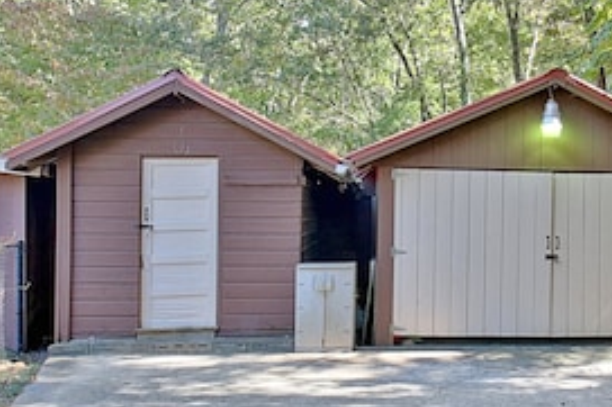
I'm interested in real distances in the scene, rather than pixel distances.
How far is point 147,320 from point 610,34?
5.85 m

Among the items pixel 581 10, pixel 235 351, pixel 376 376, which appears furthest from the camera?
pixel 581 10

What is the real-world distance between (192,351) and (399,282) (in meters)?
2.19

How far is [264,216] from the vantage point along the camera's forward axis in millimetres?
7773

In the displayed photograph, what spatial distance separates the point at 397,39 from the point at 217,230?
10.3 meters

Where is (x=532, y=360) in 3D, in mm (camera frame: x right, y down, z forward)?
(2162, 1512, 6568)

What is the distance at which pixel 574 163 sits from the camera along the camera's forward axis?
7111 millimetres

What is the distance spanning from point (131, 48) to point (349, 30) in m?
4.40

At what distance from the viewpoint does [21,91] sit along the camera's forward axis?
14898 mm

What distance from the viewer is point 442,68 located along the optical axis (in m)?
17.4

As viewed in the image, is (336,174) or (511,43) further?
(511,43)

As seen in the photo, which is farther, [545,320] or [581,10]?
[581,10]

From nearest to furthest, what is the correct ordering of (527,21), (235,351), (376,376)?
1. (376,376)
2. (235,351)
3. (527,21)

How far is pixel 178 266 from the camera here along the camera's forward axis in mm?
7828

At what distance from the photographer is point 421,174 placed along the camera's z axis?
290 inches

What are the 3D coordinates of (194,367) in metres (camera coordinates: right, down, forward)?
(-0.96, 1.49, 6.82)

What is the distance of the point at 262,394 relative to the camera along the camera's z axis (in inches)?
226

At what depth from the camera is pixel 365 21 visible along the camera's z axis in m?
15.5

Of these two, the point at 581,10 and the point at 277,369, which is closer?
the point at 277,369

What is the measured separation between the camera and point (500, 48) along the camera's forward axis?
16.9 m

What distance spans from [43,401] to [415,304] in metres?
3.45

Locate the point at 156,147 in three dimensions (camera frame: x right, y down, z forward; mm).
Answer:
(-1486, -589, 7846)

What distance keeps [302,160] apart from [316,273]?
1275 mm
